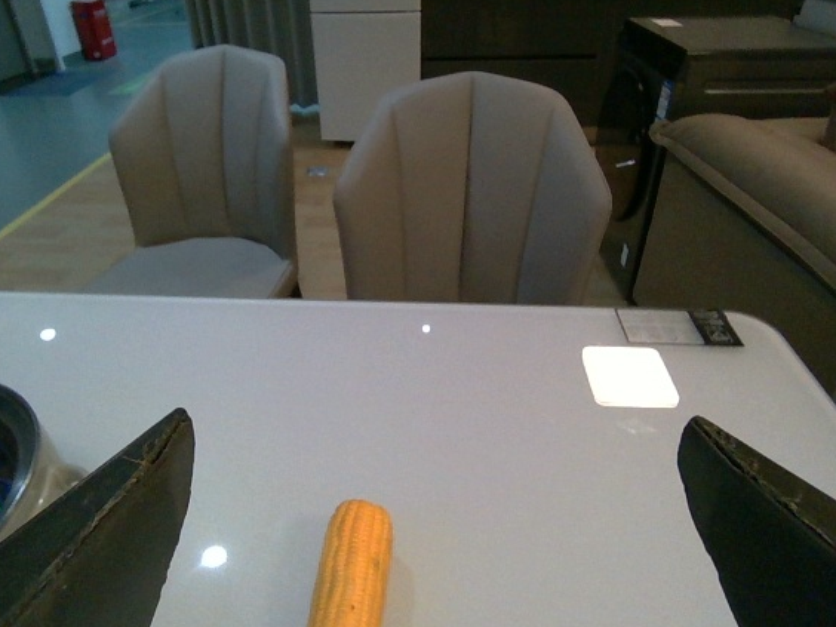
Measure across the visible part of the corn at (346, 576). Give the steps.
Actual size ≈ 4.8 cm
Edges: (318, 572), (387, 583)
Size in the image = √((387 − 318)² + (583 − 572)²) = 70 px
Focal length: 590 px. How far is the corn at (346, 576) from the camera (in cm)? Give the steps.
Depth = focal length × actual size / size in the image = 590 × 4.8 / 70 = 40.5 cm
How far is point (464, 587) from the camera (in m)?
0.445
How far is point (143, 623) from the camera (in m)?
0.084
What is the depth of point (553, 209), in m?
1.009
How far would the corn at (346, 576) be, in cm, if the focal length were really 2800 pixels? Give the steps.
Depth = focal length × actual size / size in the image = 2800 × 4.8 / 70 = 192.0 cm
